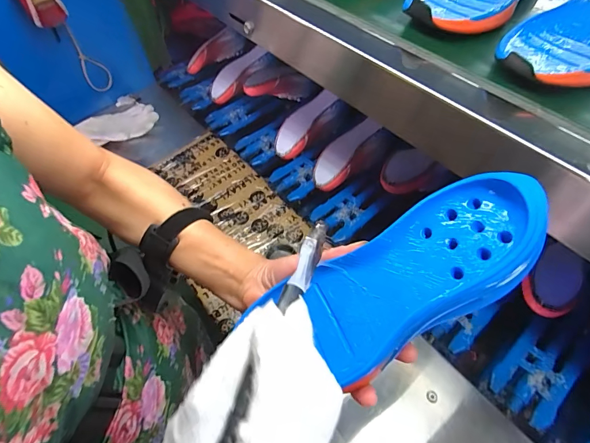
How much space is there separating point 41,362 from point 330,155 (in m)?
0.642

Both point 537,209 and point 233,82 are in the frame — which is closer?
point 537,209

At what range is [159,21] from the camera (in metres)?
0.969

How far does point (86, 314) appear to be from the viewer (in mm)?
252

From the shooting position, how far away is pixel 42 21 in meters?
0.711

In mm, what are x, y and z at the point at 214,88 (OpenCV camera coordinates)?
(-215, -363, 964)

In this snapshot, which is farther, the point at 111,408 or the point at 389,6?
the point at 389,6

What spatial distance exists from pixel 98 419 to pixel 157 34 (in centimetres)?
99.3

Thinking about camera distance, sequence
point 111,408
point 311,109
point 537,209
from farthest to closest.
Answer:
1. point 311,109
2. point 111,408
3. point 537,209

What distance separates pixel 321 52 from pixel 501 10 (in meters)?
0.198

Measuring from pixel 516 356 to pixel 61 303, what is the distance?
25.28 inches

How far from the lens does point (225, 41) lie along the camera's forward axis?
1.023m

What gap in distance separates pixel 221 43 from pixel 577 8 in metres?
0.892

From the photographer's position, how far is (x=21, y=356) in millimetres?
198

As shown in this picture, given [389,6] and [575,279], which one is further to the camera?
[575,279]

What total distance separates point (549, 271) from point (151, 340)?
540mm

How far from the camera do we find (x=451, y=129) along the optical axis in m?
0.354

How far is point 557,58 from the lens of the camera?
32.7 centimetres

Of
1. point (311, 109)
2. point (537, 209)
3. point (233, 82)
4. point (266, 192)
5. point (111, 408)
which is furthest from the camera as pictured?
point (233, 82)

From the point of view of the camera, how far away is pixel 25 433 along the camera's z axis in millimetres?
207

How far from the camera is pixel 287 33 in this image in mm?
462

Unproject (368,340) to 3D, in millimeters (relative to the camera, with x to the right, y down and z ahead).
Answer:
(55, 87, 275)

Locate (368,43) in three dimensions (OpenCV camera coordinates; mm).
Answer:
(82, -198, 387)
